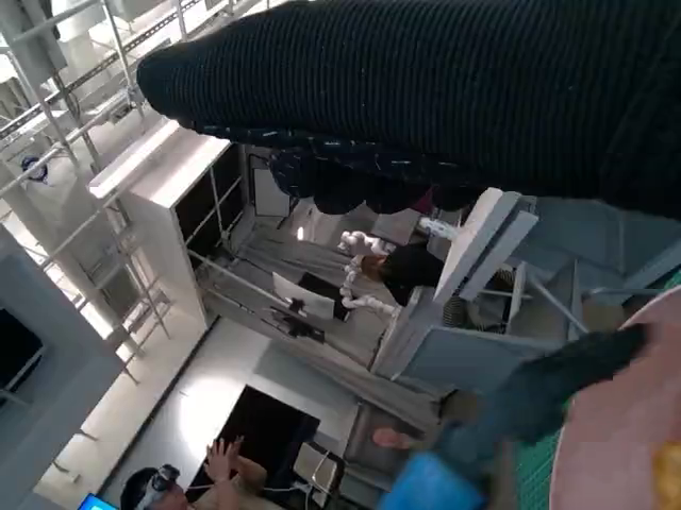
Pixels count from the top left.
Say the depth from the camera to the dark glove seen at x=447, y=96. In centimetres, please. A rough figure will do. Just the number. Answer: 6
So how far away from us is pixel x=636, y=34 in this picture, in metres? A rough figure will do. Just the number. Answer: 0.05
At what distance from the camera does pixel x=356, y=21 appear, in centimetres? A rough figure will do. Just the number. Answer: 7
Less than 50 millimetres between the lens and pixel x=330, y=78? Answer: no
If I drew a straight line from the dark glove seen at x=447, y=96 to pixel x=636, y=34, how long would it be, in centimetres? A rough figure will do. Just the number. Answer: 2
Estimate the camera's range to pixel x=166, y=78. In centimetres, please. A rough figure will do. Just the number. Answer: 8
